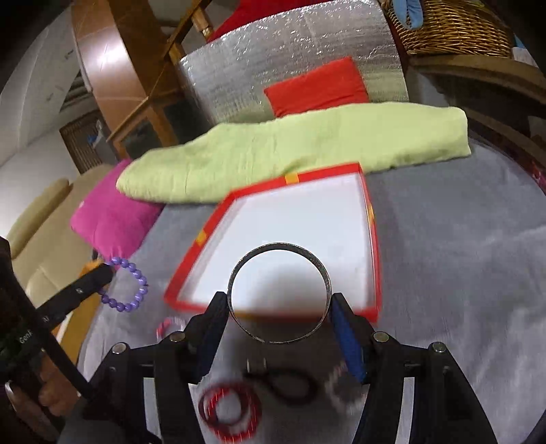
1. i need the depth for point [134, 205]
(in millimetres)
Somewhere near 502 millimetres.
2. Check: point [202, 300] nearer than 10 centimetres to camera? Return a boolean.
false
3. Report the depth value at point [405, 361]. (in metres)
The camera is 0.062 metres from point [405, 361].
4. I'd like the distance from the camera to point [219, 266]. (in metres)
Its depth is about 0.293 metres.
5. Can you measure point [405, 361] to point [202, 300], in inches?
~9.7 inches
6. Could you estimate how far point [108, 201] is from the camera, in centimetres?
Point [108, 201] sits about 49.3 centimetres away.
